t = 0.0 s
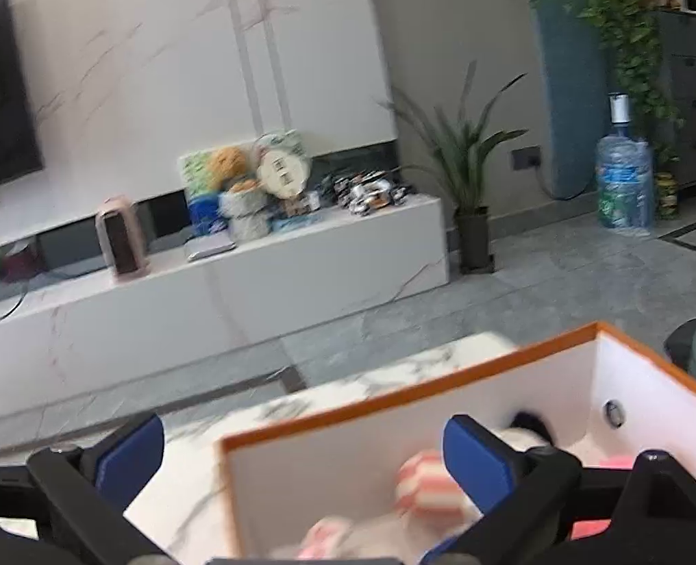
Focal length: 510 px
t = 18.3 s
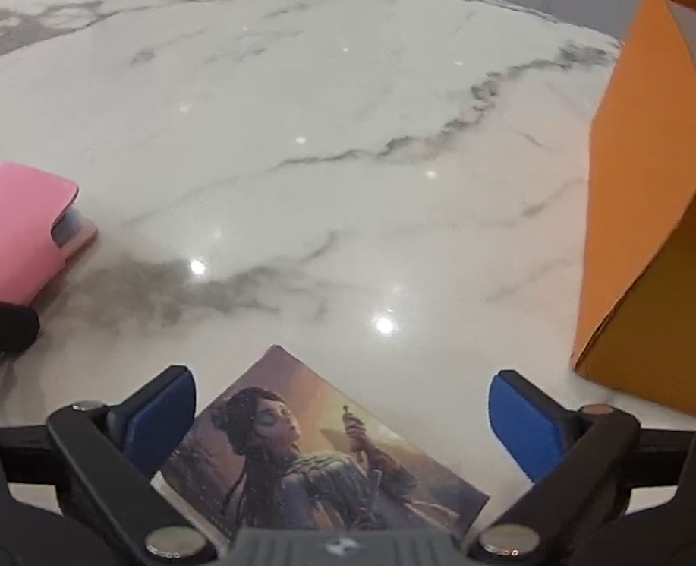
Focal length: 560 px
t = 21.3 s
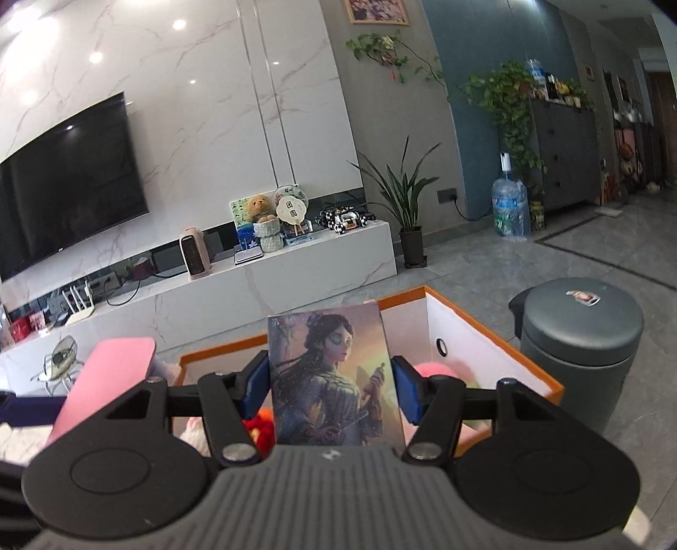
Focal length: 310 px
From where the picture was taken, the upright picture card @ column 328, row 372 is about 0.115m away.
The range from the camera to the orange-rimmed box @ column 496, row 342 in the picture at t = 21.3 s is 0.242m.
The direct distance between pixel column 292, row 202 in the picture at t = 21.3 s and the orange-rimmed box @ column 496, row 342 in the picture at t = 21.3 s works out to 1.548m.
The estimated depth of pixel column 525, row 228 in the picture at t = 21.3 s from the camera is 1.863m.
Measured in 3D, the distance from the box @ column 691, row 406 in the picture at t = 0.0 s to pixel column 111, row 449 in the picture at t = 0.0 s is 0.337m.
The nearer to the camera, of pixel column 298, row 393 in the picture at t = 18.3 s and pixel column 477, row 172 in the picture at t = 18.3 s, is pixel column 298, row 393 in the picture at t = 18.3 s.
